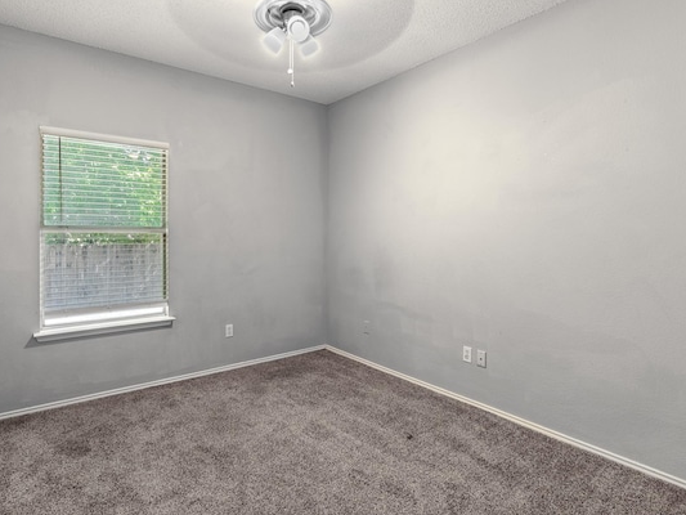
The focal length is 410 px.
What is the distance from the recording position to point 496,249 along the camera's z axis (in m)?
2.92

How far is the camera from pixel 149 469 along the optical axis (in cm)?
213

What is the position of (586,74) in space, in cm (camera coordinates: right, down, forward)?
(138, -104, 244)

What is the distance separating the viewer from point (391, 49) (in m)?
3.11

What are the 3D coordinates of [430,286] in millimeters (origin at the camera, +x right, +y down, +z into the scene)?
(701, 235, 3374)

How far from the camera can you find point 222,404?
9.77 ft

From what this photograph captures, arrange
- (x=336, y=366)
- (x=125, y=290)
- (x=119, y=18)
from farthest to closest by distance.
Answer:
1. (x=336, y=366)
2. (x=125, y=290)
3. (x=119, y=18)

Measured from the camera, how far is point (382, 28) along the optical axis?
281cm

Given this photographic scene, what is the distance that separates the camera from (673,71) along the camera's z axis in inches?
83.6

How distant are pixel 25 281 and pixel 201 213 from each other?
1357 millimetres

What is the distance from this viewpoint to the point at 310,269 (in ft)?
14.2

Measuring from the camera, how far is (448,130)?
321 cm

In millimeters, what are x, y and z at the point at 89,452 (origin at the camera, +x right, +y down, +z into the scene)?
(-1438, 1105, 2274)

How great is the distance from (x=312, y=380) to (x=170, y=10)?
2861mm

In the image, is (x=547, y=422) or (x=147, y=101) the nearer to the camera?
(x=547, y=422)

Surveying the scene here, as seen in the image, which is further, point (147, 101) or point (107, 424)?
point (147, 101)

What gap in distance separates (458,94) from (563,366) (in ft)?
6.59

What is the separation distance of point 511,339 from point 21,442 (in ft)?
10.3

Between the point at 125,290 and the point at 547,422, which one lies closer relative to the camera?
the point at 547,422

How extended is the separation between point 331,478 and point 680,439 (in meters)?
1.75

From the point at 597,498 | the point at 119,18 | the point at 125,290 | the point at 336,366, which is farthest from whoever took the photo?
the point at 336,366

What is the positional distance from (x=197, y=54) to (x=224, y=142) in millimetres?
740

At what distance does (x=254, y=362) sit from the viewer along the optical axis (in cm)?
392
